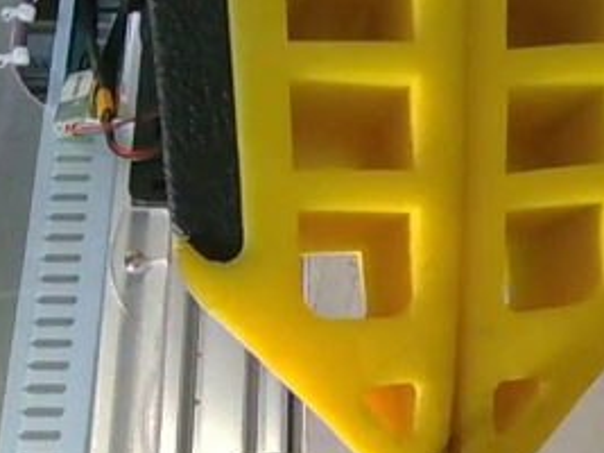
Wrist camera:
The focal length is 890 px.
Q1. Which lies at the greater depth: the spot at <369, 379> or the spot at <30, 259>?
A1. the spot at <30, 259>

Q2. Not the pixel distance, the real one: how far is the spot at <338, 322> from the spot at <408, 211>? A rough figure will do.
A2. About 12 millimeters.

Q3. From this vantage point, how far off is the spot at <19, 5>? A rough figure will do.
A3. I'd estimate 501 millimeters.

Q4. I want to know how far the spot at <93, 295> is from the spot at <369, 379>. A rough figure will do.
A4. Close to 376 millimeters.

Q5. Estimate the camera's range to the spot at <408, 211>. A rough figure will do.
A5. About 78 millimeters.

Q6. Could you estimate how far the spot at <93, 295> is from the camera? A rough figure will do.
A6. It's 443 millimeters away.

Q7. Along the viewing direction, how far away is the spot at <338, 322>? A rough figure will do.
A7. The camera is 80 millimeters from the spot at <338, 322>.

Q8. How far into the scene is the spot at <372, 347>, counting from the camera? A rough figure will do.
A8. About 81 millimeters from the camera.

